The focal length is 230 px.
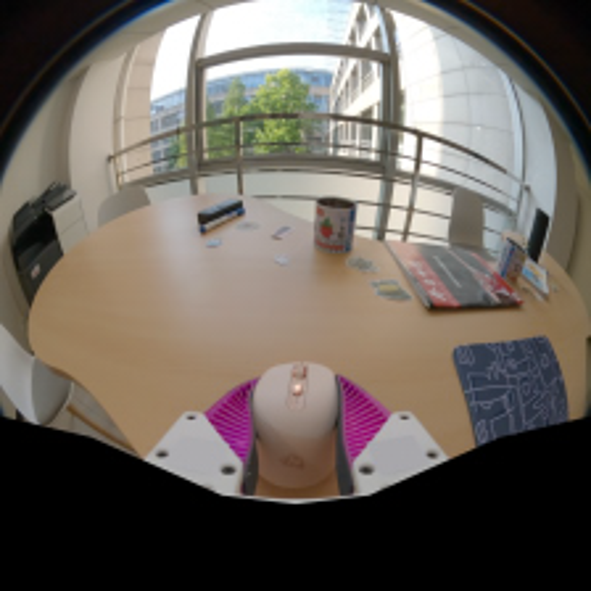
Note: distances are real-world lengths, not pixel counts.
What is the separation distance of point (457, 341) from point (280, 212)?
49.7cm

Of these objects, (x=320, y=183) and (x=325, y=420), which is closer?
(x=325, y=420)

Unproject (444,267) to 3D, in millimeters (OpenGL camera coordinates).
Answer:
(279, 51, -367)

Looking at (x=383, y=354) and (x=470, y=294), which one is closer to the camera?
(x=383, y=354)

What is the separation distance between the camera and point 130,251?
0.424 meters

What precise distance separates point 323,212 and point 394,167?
4.932 feet

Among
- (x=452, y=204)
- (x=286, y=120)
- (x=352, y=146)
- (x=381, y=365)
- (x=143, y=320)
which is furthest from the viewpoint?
(x=352, y=146)

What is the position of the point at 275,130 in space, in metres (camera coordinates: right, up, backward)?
(-0.146, 1.182, -1.348)

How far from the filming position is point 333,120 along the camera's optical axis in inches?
49.85

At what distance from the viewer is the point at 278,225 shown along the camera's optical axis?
19.60 inches

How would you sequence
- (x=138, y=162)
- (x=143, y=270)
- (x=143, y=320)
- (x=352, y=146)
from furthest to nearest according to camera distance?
(x=138, y=162) → (x=352, y=146) → (x=143, y=270) → (x=143, y=320)

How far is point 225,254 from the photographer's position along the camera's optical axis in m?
0.394

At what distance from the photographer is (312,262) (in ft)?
1.227

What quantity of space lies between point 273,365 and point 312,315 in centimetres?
8.5

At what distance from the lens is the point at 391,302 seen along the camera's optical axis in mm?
297

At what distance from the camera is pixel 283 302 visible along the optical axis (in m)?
0.295

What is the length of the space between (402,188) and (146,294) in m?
1.809

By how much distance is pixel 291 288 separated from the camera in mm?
316

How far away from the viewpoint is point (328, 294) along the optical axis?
0.309 m

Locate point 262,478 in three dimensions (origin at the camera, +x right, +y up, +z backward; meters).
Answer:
(-0.025, -0.140, -0.131)

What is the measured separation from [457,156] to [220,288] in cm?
200.5

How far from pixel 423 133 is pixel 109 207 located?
6.770ft
